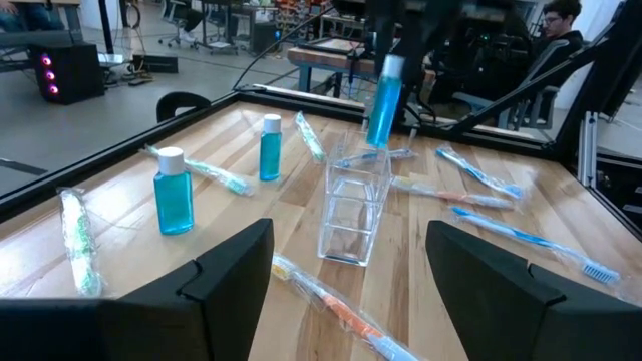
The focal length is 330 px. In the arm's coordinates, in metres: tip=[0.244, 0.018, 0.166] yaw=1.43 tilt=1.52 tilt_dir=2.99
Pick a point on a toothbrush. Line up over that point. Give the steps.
Toothbrush: pixel (594, 270)
Spot straight below the gripper: below the image
Offset right in the image ≈ 0.312 m
Offset up in the image ≈ 0.198 m
Image right, in the arm's axes = (cos(yaw), sin(yaw)) = (cos(1.43), sin(1.43)) = (0.140, 0.990)
Image up, in the arm's axes = (-sin(yaw), cos(yaw)) = (-0.990, 0.140)
Move = offset right × image right + offset up × image up = 0.312 × (0.140, 0.990) + 0.198 × (-0.990, 0.140) = (-0.152, 0.337) m
New position = tip + move = (0.244, 0.018) + (-0.152, 0.337) = (0.092, 0.355) m
Length of the move = √((-0.152)² + 0.337²) = 0.370 m
Lined up before the move (within 0.02 m)? 0.370 ≥ 0.02, so no
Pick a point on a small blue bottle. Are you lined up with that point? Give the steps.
Small blue bottle: pixel (173, 179)
Spot straight below the gripper: below the image
Offset right in the image ≈ -0.145 m
Offset up in the image ≈ 0.198 m
Image right, in the arm's axes = (cos(yaw), sin(yaw)) = (cos(1.43), sin(1.43)) = (0.140, 0.990)
Image up, in the arm's axes = (-sin(yaw), cos(yaw)) = (-0.990, 0.140)
Move = offset right × image right + offset up × image up = -0.145 × (0.140, 0.990) + 0.198 × (-0.990, 0.140) = (-0.216, -0.116) m
New position = tip + move = (0.244, 0.018) + (-0.216, -0.116) = (0.028, -0.098) m
Length of the move = √((-0.216)² + (-0.116)²) = 0.245 m
Lined up (within 0.02 m)? 0.245 ≥ 0.02, so no
